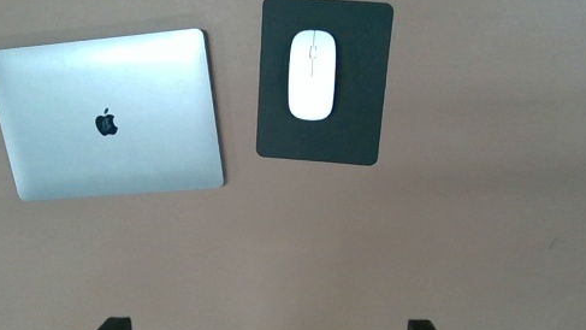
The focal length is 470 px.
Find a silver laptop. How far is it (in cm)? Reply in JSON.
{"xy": [104, 116], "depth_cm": 62.8}
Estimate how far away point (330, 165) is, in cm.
63.4
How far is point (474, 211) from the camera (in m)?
0.64
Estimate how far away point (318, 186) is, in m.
0.64
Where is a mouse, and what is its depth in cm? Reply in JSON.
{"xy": [312, 52], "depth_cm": 58.2}
